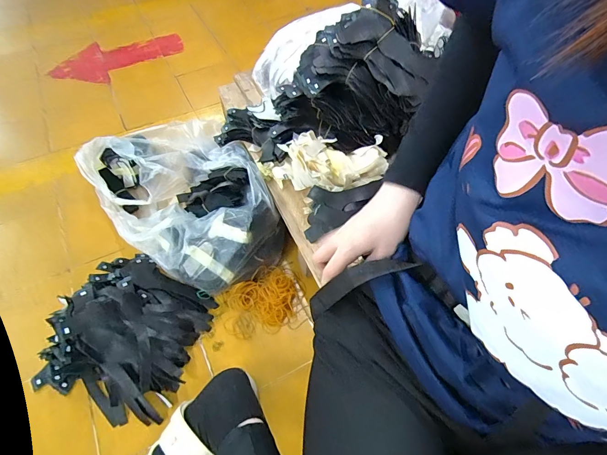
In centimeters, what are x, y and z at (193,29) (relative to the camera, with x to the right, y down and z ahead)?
(-38.5, -69.5, 122.9)

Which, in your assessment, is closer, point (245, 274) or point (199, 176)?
point (245, 274)

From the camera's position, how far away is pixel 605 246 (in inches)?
6.68

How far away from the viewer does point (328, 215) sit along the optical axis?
63.1 cm

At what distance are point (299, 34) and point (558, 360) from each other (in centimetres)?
82.7

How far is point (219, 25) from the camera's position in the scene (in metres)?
1.316

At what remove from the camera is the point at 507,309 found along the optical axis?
22.0 cm

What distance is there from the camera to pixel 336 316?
390 mm

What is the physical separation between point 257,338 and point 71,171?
2.134ft

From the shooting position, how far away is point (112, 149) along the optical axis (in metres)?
0.792

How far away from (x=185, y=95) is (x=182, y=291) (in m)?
0.750

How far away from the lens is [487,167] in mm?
212

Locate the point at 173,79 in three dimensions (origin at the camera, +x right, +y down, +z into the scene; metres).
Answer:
(-0.421, -0.477, 1.132)

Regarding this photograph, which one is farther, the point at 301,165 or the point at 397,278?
the point at 301,165

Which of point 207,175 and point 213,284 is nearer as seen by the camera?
point 213,284

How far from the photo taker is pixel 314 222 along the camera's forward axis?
646mm

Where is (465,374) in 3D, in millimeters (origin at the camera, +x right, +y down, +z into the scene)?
(131, 119, 285)

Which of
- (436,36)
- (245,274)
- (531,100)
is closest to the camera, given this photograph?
(531,100)

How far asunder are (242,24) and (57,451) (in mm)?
1430

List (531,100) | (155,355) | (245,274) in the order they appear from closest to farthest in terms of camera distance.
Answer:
(531,100) → (155,355) → (245,274)

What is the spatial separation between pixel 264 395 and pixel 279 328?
11.7 cm

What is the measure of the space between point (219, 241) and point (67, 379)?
0.345m

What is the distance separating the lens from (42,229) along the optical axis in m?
0.772
